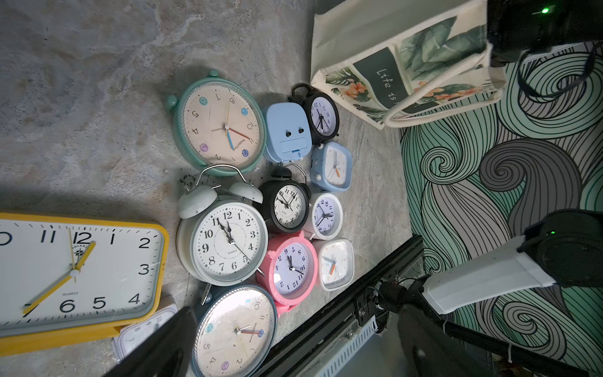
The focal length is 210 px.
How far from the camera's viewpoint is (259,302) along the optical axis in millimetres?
314

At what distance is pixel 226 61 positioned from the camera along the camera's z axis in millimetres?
334

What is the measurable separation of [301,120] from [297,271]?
248mm

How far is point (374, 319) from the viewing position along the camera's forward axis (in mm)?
544

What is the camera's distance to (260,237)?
0.307 metres

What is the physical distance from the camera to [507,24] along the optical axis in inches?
10.47

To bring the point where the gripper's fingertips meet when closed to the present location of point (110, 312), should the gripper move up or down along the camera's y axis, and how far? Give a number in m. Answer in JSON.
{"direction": "down", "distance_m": 0.064}

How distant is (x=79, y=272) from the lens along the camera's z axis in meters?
0.200

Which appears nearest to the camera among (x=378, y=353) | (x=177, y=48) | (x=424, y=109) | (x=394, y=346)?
(x=177, y=48)

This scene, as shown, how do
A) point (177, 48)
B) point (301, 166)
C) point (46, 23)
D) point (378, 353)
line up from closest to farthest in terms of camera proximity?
1. point (46, 23)
2. point (177, 48)
3. point (301, 166)
4. point (378, 353)

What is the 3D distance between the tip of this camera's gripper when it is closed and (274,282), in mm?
261

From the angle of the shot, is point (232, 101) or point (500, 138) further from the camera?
point (500, 138)

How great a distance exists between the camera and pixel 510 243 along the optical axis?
324mm

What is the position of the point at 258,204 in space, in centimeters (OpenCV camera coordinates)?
(-6.2, 1.7, 33.6)

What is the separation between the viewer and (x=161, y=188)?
273mm

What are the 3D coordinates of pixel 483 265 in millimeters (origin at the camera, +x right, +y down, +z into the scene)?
(301, 110, 340)

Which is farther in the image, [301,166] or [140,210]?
[301,166]

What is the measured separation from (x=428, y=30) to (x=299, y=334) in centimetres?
50.7

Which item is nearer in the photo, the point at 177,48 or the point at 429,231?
the point at 177,48

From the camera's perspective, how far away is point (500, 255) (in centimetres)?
32.5

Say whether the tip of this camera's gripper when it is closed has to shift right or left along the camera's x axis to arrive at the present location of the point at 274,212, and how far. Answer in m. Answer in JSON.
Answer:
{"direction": "left", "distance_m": 0.035}

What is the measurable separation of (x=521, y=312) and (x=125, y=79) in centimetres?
101.4

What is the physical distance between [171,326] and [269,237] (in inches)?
11.48

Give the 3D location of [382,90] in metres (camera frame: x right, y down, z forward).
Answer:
(0.168, -0.187, 0.415)

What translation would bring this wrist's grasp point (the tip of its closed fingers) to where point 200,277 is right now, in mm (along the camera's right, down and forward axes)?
(-126, 53, 179)

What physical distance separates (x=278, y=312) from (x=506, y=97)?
73.7 cm

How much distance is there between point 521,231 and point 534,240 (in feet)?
1.290
